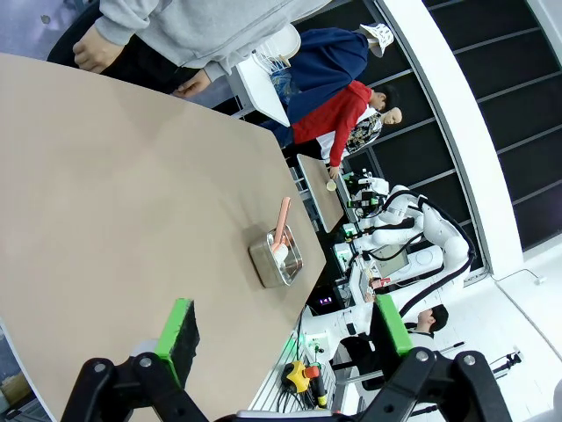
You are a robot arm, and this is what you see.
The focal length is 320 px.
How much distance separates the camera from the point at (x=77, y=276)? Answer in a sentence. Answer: The camera is 0.29 m from the point at (x=77, y=276).
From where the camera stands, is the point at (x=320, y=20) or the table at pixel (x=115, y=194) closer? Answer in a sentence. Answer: The table at pixel (x=115, y=194) is closest.
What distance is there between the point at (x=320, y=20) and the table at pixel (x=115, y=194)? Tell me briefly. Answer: Somewhere around 5.09 m.
